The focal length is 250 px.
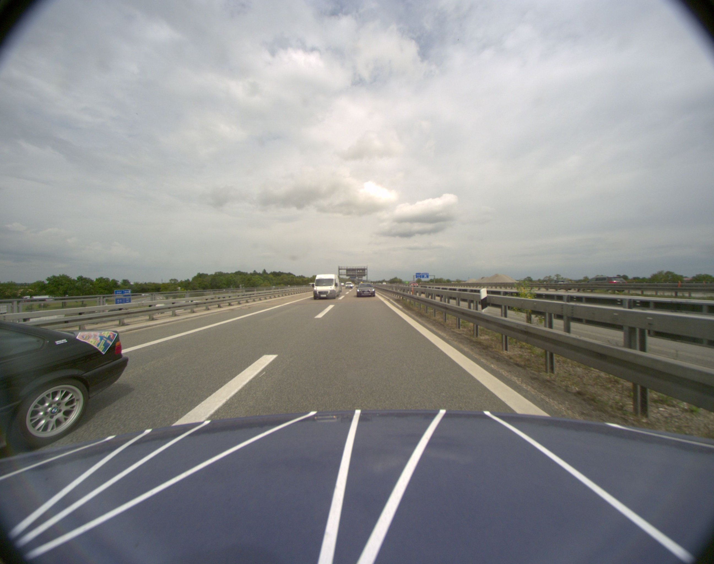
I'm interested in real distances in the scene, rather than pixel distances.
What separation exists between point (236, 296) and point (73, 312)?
10340 millimetres

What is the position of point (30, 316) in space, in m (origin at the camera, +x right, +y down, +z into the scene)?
(-10.03, 0.96, 7.68)

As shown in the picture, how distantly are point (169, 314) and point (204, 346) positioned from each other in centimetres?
636

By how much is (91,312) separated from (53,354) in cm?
804

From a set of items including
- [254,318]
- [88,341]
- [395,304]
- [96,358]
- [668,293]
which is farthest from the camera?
[668,293]

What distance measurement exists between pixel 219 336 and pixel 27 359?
220 inches

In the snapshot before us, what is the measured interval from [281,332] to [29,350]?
5825 mm

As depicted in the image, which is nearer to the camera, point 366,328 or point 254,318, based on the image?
point 366,328

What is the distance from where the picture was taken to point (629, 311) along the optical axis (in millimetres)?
4513

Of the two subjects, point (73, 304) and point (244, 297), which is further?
point (244, 297)

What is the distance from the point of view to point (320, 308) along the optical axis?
1596 centimetres

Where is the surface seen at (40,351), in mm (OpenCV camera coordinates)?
(-3565, 749, 2808)

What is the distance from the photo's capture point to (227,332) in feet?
28.9

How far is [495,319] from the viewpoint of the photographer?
9.47 meters

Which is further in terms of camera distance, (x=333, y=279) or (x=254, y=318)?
(x=333, y=279)

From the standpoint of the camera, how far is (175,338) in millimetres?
8113

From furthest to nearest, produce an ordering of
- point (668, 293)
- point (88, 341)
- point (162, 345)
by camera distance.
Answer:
1. point (668, 293)
2. point (162, 345)
3. point (88, 341)

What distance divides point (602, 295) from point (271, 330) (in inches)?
973

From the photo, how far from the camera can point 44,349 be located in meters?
2.84

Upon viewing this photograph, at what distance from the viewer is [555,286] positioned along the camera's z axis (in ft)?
88.4

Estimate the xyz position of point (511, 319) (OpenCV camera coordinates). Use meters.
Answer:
(5.93, 1.34, 9.73)

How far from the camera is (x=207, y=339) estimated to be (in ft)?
25.6

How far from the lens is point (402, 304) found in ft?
51.3
